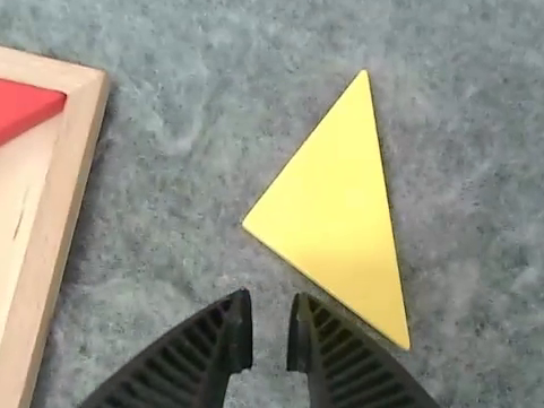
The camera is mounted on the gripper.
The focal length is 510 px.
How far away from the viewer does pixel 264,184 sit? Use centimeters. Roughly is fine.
18
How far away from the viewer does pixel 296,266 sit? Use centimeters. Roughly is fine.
17
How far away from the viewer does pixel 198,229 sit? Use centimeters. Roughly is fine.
17
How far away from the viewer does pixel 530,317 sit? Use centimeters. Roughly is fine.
18
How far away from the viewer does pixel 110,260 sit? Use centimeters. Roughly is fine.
17
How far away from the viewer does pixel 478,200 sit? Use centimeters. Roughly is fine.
18
